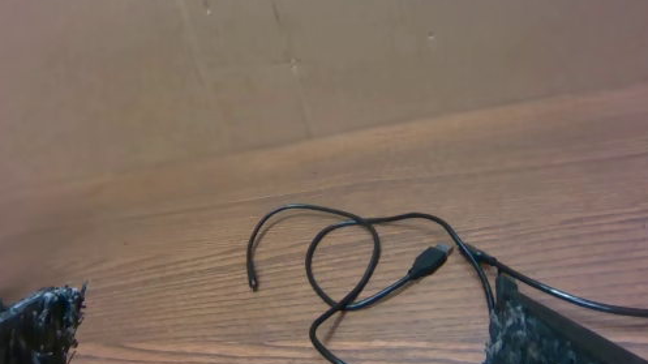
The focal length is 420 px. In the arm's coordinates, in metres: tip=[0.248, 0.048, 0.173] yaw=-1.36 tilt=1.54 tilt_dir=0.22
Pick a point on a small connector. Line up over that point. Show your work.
Small connector: at (430, 258)
Spot straight below the gripper: below the picture
Gap right in the picture ≈ 0.068 m
Gap up in the picture ≈ 0.204 m
Picture right, in the arm's axes = (cos(yaw), sin(yaw)) = (cos(-1.36), sin(-1.36)) = (0.209, -0.978)
Picture up, in the arm's axes = (-sin(yaw), cos(yaw)) = (0.978, 0.209)
Move = gap right * picture right + gap up * picture up = 0.068 * (0.209, -0.978) + 0.204 * (0.978, 0.209) = (0.214, -0.024) m
New position = tip + move = (0.248, 0.048) + (0.214, -0.024) = (0.462, 0.024) m
Length of the move = sqrt(0.214^2 + (-0.024)^2) = 0.215 m
Lined up to begin with (within 0.02 m)? 0.215 >= 0.02, so no
